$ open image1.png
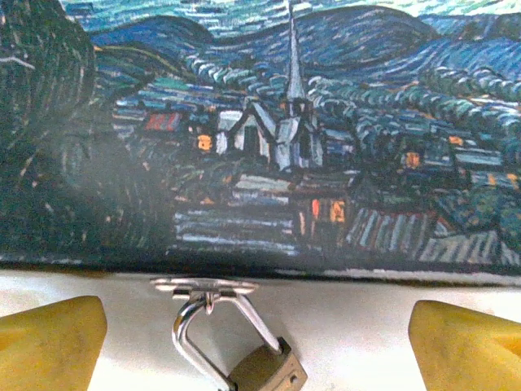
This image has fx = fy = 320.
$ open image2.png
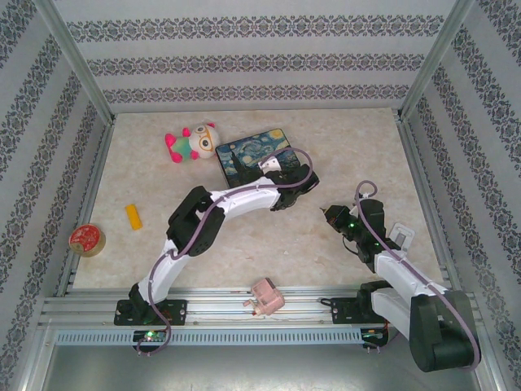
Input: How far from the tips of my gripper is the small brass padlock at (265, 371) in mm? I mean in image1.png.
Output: 42 millimeters
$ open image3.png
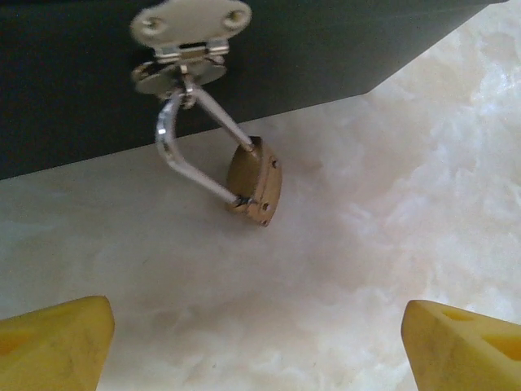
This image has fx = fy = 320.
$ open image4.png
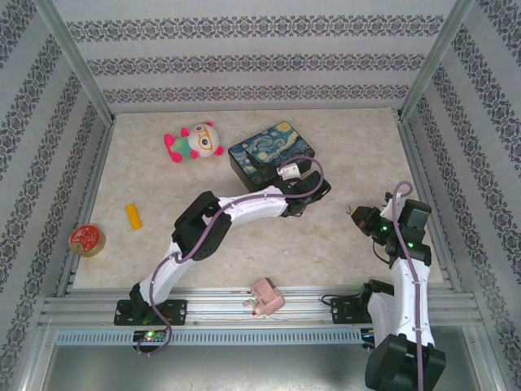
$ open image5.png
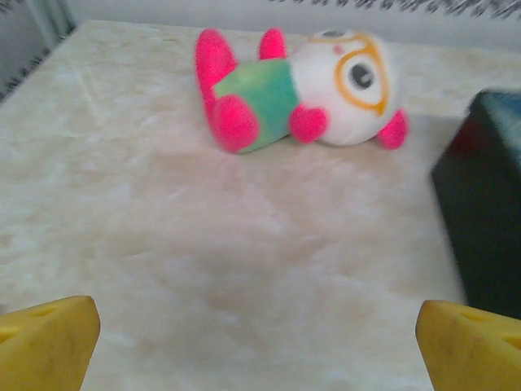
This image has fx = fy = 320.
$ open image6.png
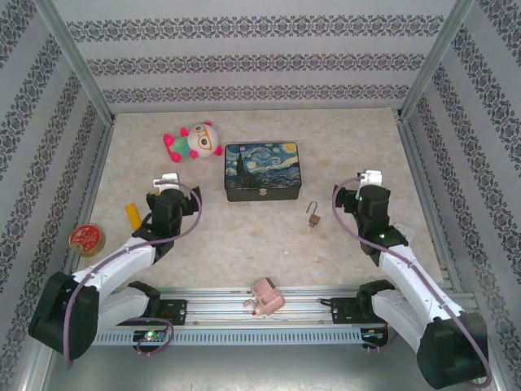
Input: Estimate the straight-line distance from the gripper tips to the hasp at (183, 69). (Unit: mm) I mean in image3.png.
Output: 69 millimeters
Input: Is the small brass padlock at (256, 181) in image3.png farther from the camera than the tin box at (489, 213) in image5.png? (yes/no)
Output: no
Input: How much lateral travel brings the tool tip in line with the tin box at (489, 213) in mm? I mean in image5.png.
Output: right by 147 millimeters
